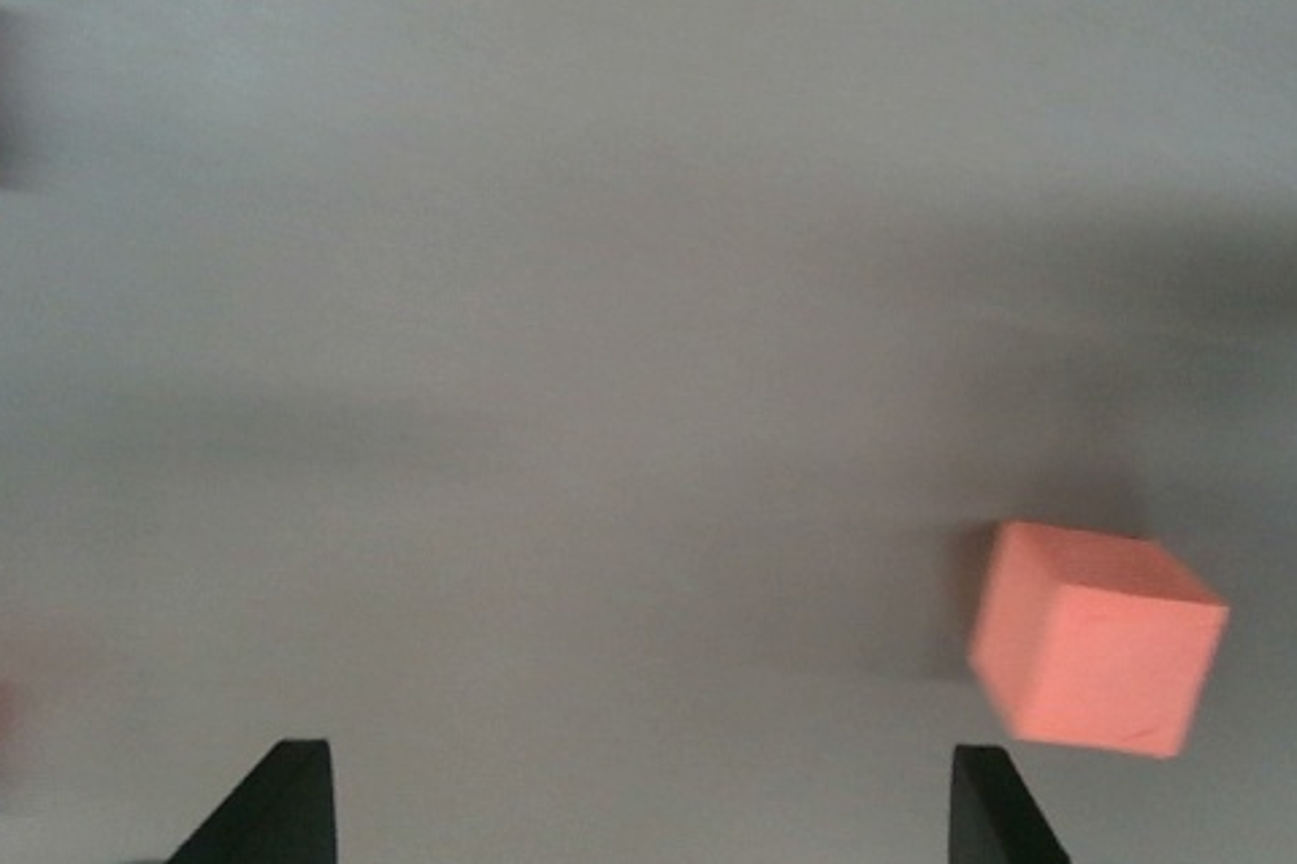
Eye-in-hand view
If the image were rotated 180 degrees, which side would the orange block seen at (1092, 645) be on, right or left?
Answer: left
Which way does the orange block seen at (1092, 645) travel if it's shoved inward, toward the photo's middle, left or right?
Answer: left
